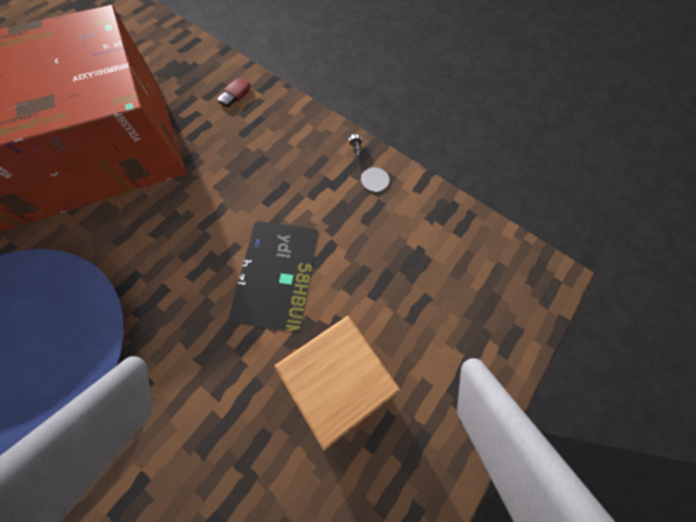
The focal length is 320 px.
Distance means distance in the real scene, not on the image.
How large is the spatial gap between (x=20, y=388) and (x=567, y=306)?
396 millimetres

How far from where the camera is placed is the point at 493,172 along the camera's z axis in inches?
41.61

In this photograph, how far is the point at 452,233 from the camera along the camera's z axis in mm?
276

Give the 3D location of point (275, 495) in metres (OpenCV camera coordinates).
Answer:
(-0.045, 0.146, 0.203)

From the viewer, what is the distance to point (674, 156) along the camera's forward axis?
1.11 m

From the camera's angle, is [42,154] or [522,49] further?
[522,49]

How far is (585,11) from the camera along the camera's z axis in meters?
1.39

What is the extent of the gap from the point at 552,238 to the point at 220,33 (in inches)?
55.22

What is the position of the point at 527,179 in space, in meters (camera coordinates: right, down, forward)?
(0.583, -0.262, 1.051)

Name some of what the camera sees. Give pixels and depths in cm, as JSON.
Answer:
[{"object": "box", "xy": [77, 116], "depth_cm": 21.4}, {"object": "plug", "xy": [234, 92], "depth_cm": 31.5}, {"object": "card", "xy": [274, 276], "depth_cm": 25.4}, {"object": "plate", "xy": [51, 336], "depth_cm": 22.9}, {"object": "coin", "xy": [374, 179], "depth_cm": 29.0}, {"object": "block", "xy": [336, 381], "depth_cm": 18.1}]

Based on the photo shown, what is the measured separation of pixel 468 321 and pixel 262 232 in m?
0.18

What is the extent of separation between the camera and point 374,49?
1251mm

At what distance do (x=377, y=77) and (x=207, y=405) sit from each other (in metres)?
1.26

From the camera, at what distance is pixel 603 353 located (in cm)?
85.3

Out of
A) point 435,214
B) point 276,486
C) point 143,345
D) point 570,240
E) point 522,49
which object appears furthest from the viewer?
point 522,49

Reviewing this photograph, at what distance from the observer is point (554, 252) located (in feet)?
0.89

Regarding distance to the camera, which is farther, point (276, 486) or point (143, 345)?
point (143, 345)

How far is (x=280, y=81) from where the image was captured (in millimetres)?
333
